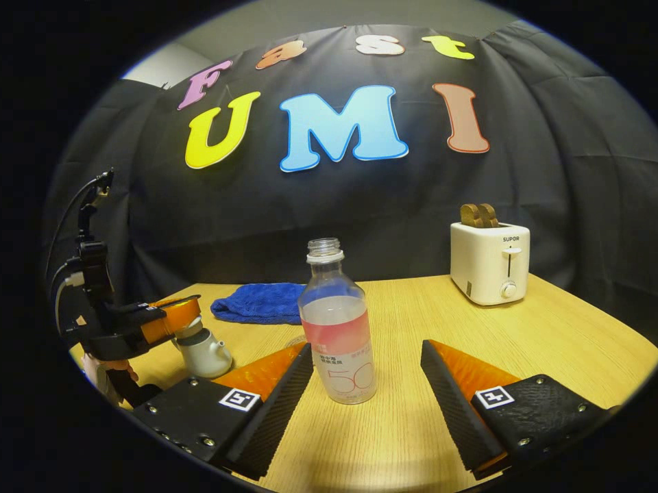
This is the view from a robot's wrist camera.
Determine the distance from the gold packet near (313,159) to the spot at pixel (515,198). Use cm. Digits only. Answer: Not in the image
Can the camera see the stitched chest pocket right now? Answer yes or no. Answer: No
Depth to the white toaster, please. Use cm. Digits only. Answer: 28.8
